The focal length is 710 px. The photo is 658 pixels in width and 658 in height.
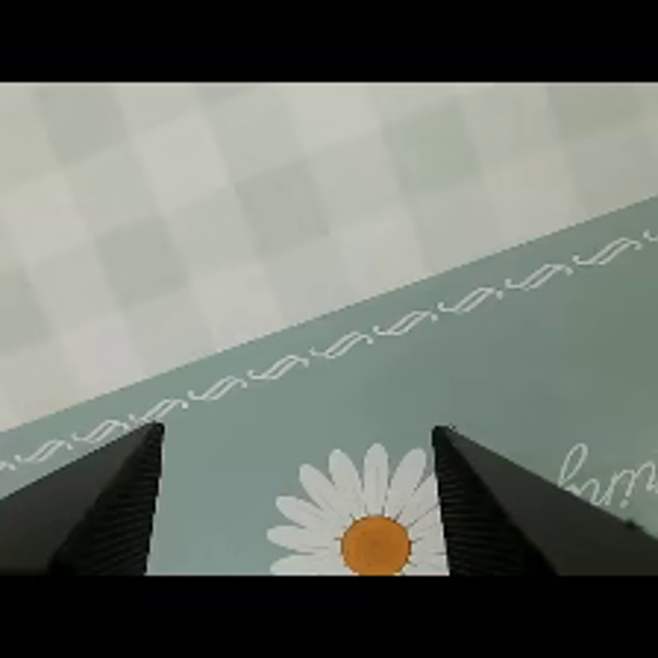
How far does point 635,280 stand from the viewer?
1.149 ft

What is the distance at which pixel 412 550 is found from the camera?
0.39 metres

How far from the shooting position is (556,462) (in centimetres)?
37.0

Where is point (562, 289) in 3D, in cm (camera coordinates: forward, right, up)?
(35.3, 12.8, 2.5)

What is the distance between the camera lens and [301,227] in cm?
35.5

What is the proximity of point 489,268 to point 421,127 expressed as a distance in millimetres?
77

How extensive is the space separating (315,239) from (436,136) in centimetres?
7.7

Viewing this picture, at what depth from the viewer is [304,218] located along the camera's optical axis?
35.4 centimetres

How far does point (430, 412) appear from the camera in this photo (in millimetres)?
370

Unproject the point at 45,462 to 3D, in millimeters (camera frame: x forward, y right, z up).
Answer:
(390, -144, -68)

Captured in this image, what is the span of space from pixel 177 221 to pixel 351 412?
133 mm

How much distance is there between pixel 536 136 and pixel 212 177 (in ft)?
0.52

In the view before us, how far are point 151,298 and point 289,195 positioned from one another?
89 millimetres

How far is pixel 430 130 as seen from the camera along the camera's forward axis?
1.120ft

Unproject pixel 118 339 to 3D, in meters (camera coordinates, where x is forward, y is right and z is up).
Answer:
(0.373, -0.099, 0.000)

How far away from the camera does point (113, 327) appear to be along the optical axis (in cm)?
37.1

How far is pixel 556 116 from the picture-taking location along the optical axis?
1.104 feet

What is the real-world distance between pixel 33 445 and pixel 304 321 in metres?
0.17
